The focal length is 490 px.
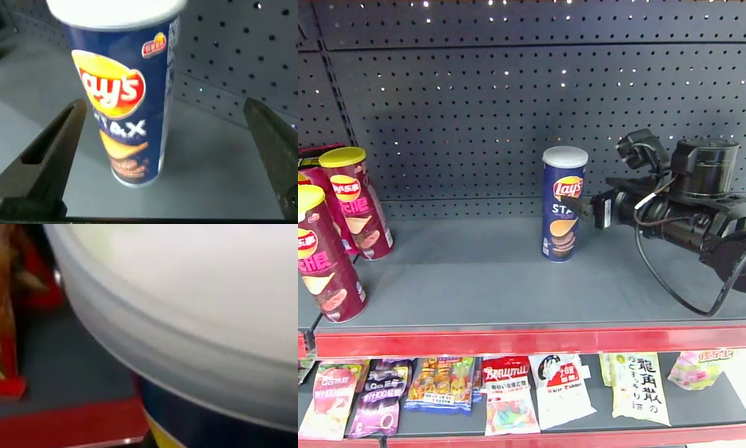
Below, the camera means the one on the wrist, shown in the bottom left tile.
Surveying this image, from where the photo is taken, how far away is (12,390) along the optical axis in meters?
0.469

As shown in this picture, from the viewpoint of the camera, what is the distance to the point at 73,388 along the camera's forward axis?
17.90 inches

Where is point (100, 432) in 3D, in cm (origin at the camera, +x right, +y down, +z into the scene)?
(-4.0, 8.4, 43.1)

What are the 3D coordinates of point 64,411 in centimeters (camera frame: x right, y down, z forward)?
(-6.9, 6.6, 43.7)

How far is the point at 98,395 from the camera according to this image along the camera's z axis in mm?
434

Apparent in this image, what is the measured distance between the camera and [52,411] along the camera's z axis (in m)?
0.440

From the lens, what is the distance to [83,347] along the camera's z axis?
1.652 ft

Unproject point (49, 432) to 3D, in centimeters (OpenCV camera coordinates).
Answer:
(-8.2, 8.5, 44.4)

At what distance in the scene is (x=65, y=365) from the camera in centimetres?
48.7

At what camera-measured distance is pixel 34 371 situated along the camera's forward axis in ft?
1.624

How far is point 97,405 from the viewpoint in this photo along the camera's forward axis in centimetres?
42.8

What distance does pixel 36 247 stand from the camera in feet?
2.005
